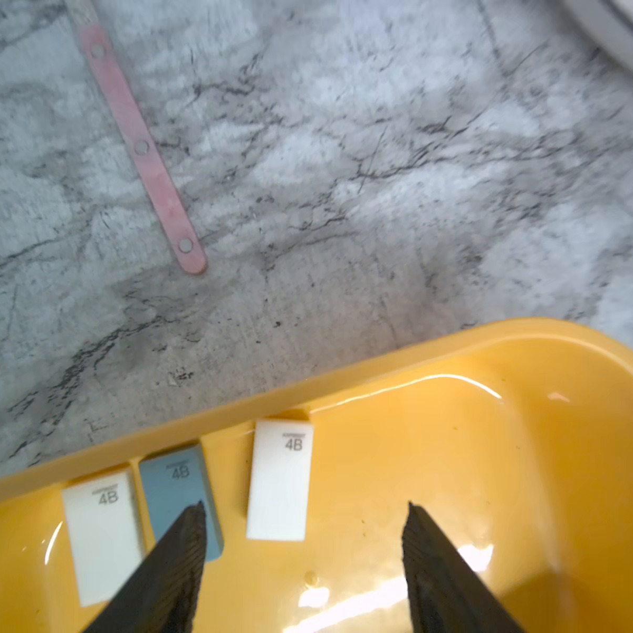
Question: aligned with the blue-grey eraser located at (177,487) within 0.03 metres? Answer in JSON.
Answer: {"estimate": false}

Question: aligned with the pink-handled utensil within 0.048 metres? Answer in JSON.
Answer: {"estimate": false}

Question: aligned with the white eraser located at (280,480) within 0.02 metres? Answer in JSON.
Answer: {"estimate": false}

